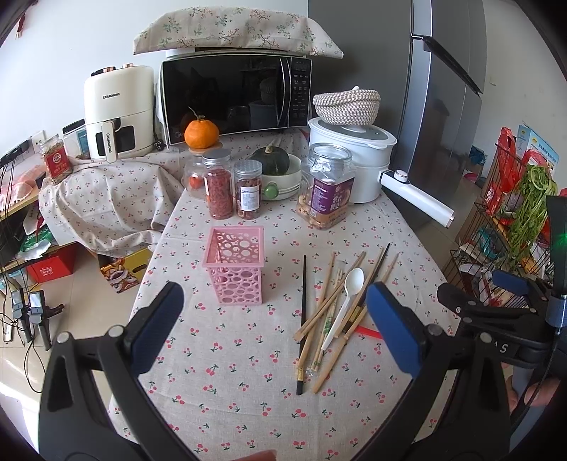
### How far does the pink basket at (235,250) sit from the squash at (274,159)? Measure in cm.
26.4 cm or so.

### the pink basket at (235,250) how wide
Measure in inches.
About 2.9 in, judging by the image.

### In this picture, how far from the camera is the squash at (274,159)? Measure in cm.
That's 50.2 cm.

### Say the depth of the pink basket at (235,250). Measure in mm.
Depth: 332 mm.

